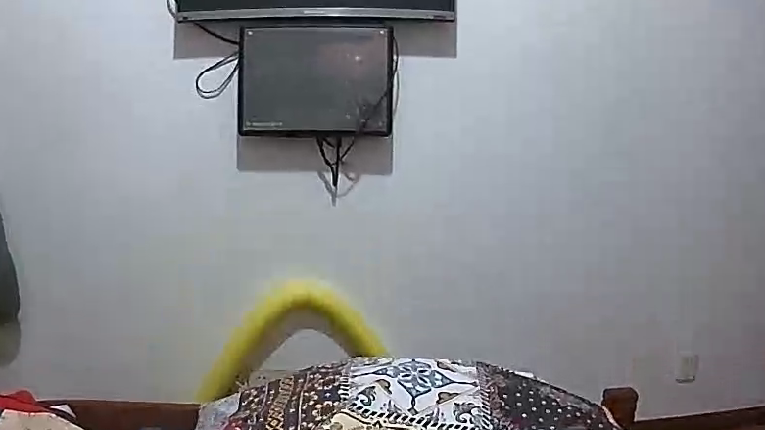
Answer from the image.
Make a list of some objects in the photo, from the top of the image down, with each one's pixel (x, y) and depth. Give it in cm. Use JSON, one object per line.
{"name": "small black monitor", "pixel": [294, 79], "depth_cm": 145.8}
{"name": "yellow foam tube", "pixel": [299, 295], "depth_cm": 164.2}

